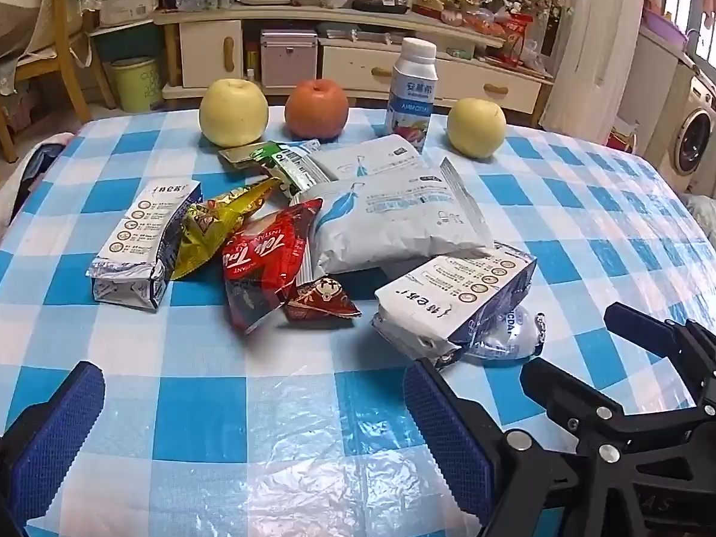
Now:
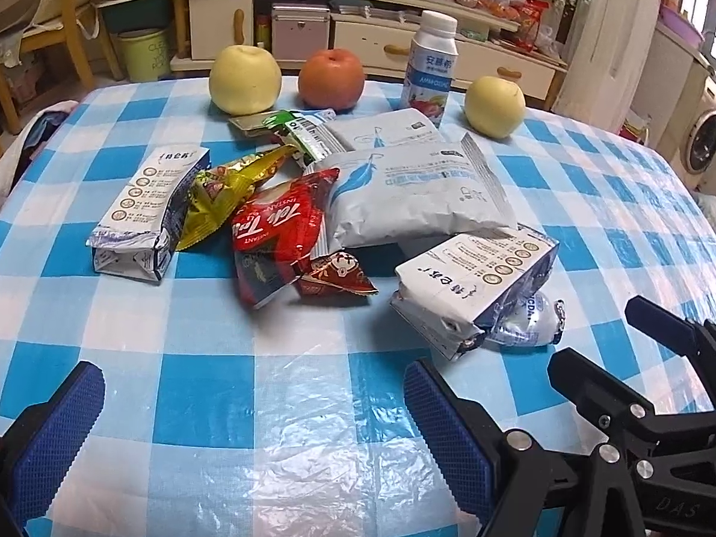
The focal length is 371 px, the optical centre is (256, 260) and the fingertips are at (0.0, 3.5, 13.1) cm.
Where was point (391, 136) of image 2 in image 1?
[373, 164]
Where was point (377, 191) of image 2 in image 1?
[358, 219]
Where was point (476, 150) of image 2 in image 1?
[454, 174]
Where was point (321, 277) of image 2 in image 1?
[307, 302]
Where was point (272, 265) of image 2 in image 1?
[260, 293]
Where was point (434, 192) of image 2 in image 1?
[412, 217]
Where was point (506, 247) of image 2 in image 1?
[483, 266]
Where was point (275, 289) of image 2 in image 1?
[263, 314]
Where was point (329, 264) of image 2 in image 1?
[314, 290]
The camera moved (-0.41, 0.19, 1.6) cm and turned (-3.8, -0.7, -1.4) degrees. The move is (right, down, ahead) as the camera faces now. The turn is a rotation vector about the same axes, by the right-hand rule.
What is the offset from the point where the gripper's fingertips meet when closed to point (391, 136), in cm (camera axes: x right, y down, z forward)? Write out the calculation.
In image 1: (373, 164)
Lens distortion: too large to triangulate
Depth by eye ~ 30.7 cm
Right of the camera ~ 12.2 cm
Down from the camera ~ -11.2 cm
Offset = (right, down, depth) - fingertips = (12.2, -11.2, 30.7) - (0.0, 3.5, 13.1) = (12.2, -14.7, 17.6) cm
Would closing now pinch that exact spot? no
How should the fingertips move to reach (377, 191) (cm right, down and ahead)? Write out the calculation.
In image 1: (358, 219)
Lens distortion: too large to triangulate
Depth by eye ~ 23.0 cm
Right of the camera ~ 7.9 cm
Down from the camera ~ -4.5 cm
Offset = (right, down, depth) - fingertips = (7.9, -4.5, 23.0) - (0.0, 3.5, 13.1) = (7.9, -8.0, 9.9) cm
Would closing now pinch that exact spot? no
